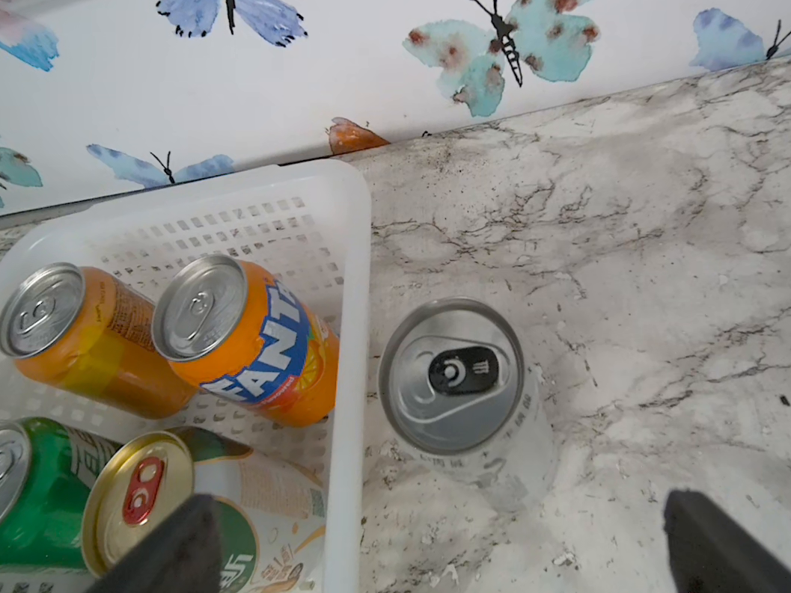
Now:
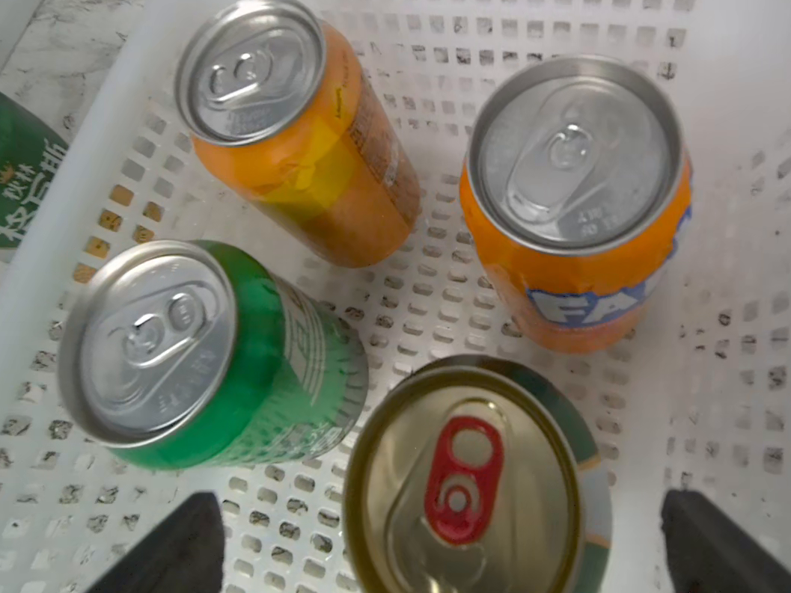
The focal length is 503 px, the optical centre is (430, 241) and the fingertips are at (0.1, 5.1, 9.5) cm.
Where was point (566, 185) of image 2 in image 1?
[197, 323]
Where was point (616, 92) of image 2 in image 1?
[219, 271]
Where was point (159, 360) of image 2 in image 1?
out of view
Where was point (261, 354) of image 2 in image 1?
[52, 476]
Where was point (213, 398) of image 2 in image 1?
[13, 508]
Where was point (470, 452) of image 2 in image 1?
[147, 474]
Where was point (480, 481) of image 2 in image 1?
[150, 487]
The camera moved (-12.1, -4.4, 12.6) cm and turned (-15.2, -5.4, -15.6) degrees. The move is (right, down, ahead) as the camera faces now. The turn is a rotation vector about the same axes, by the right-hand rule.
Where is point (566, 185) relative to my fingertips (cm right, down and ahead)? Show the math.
Match in image 1: (197, 323)
Lens distortion: small
Corrected for the turn = (197, 323) rotated by (15.2, 5.4, 15.6) degrees = (255, 132)
Parallax in x = 255 - 566 = -311 px
Pixels from centre = 255 - 430 = -175 px
Depth = (focal length * move right - pixels from centre * move ahead) / parallax = (503 * (-12.1) - (-175) * 12.6) / (-311) = (-6086.3 - (-2205)) / (-311) = -3881.3 / (-311) = 12.5 cm
Right of the camera = (x - centre x) * depth / focal length = (566 - 430) * 12.5 / 503 = 3.4 cm
Down from the camera = (y - centre y) * depth / focal length = (185 - 241) * 12.5 / 503 = -1.4 cm
From the fingertips = (right, down, depth) - fingertips = (3.4, -1.4, 12.5) - (0.1, 5.1, 9.5) = (3.3, -6.5, 3.0) cm
Between the fingers? no
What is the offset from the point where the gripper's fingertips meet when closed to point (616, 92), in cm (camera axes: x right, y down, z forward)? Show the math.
Match in image 1: (219, 271)
Lens distortion: small
Corrected for the turn = (219, 271) rotated by (15.2, 5.4, 15.6) degrees = (284, 87)
Parallax in x = 284 - 616 = -332 px
Pixels from centre = 284 - 430 = -146 px
Depth = (focal length * move right - pixels from centre * move ahead) / parallax = (503 * (-12.1) - (-146) * 12.6) / (-332) = (-6086.3 - (-1839.6)) / (-332) = -4246.7 / (-332) = 12.8 cm
Right of the camera: about 4.7 cm
Down from the camera: about -3.5 cm
From the fingertips = (right, down, depth) - fingertips = (4.7, -3.5, 12.8) - (0.1, 5.1, 9.5) = (4.6, -8.6, 3.3) cm
Between the fingers? no
